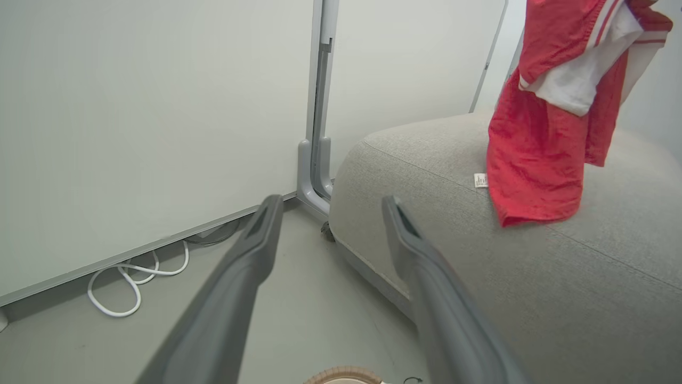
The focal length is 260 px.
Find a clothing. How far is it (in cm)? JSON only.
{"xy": [593, 39], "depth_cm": 26.4}
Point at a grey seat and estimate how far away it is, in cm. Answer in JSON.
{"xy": [574, 280], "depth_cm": 27.1}
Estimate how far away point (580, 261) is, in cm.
27.2
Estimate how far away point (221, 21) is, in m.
0.471
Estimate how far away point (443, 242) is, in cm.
37.3
